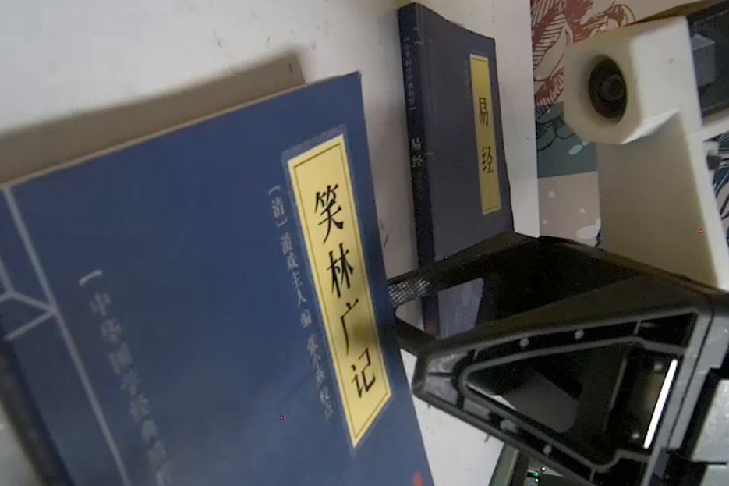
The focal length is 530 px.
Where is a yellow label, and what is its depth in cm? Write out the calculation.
Position in the image: (319, 170)
Opposite edges: (315, 147), (367, 430)
Span in the image = √((367 - 315)² + (430 - 147)²) = 288 px
Physical span ≈ 8.8 cm
Depth = focal length · physical span / span in the image = 530 · 8.8 / 288 = 16.2 cm
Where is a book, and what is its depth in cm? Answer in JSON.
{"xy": [168, 277], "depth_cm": 10.7}
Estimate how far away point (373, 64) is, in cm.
22.5
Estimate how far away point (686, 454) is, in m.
0.160
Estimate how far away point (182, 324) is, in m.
0.110
